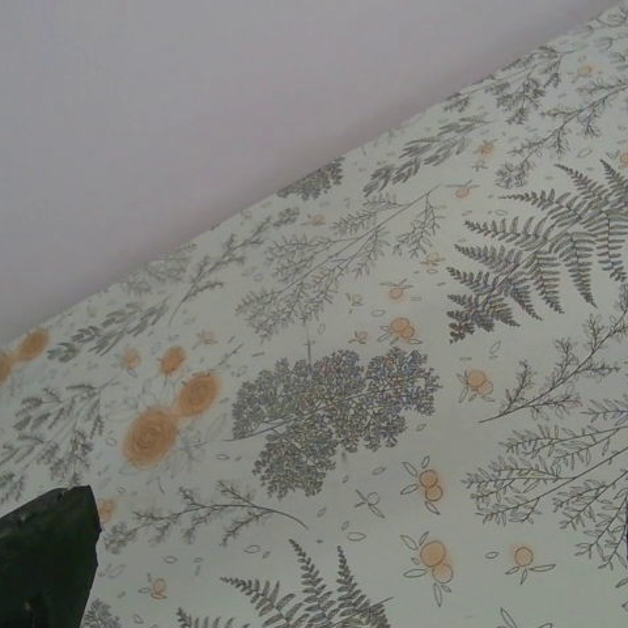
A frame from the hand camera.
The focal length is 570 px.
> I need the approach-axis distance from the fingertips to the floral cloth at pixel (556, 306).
22.3 centimeters in the pointing direction.
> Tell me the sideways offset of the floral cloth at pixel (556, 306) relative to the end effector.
Approximately 11.3 centimeters to the right.
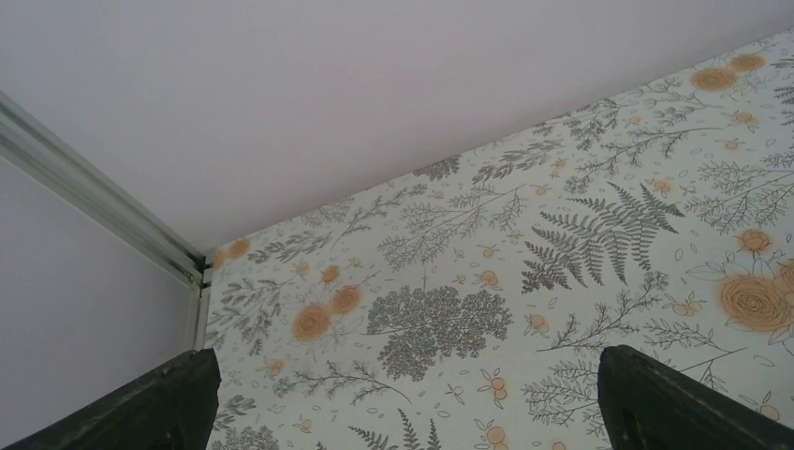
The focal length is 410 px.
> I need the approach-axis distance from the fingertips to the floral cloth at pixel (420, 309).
23.2 centimeters in the pointing direction.
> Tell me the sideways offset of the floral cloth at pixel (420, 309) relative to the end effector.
Approximately 1.5 centimeters to the right.
